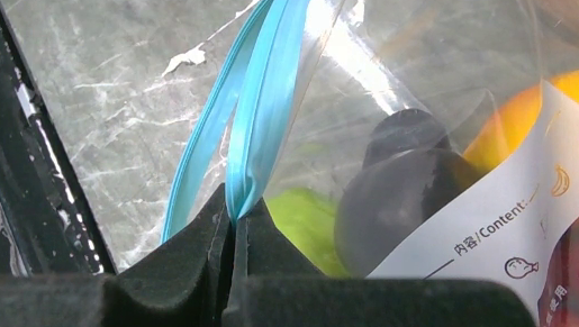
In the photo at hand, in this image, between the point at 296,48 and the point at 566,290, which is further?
the point at 566,290

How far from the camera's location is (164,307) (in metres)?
0.042

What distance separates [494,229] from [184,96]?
232 mm

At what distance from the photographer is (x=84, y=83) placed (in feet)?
1.195

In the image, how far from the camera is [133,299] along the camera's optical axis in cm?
4.1

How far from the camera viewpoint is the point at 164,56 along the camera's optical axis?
34.4 cm

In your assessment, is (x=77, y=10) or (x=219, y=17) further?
(x=77, y=10)

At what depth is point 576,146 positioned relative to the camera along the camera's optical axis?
0.185 m

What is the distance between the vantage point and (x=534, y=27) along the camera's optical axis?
26.3 centimetres

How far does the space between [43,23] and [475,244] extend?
1.210 feet

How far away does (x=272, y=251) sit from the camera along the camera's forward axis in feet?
0.300

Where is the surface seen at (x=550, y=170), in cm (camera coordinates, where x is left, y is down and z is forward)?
(-9.4, 0.2, 18.2)

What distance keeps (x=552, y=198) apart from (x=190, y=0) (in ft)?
0.868

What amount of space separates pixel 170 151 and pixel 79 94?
3.74 inches

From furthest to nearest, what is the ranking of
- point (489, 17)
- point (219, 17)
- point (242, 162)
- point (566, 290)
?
point (219, 17) > point (489, 17) > point (566, 290) > point (242, 162)

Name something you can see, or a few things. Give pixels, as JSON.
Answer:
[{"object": "dark plum", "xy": [396, 187]}, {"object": "green pear", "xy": [309, 224]}, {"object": "clear zip-top bag", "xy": [446, 80]}]

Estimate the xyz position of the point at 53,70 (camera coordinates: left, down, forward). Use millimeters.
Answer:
(190, -75, 374)

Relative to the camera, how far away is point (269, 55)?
0.408ft
